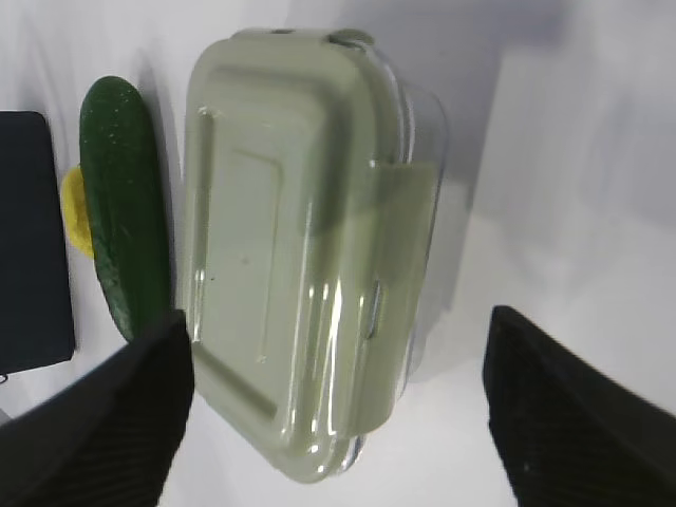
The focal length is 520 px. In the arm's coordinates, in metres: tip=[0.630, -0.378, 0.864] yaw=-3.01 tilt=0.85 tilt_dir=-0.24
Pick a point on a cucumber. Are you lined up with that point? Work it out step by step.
Cucumber: pixel (118, 150)
Spot straight below the gripper: (498, 286)
Gap right in the image ≈ -0.238 m
Gap up in the image ≈ 0.046 m
Image right, in the arm's axes = (cos(yaw), sin(yaw)) = (cos(-3.01), sin(-3.01)) = (-0.991, -0.131)
Image up, in the arm's axes = (-sin(yaw), cos(yaw)) = (0.131, -0.991)
Move = gap right × image right + gap up × image up = -0.238 × (-0.991, -0.131) + 0.046 × (0.131, -0.991) = (0.242, -0.014) m
New position = tip + move = (0.630, -0.378) + (0.242, -0.014) = (0.872, -0.392) m
Distance to move = √(0.242² + (-0.014)²) = 0.242 m
Lined up (within 0.02 m)? 0.242 ≥ 0.02, so no
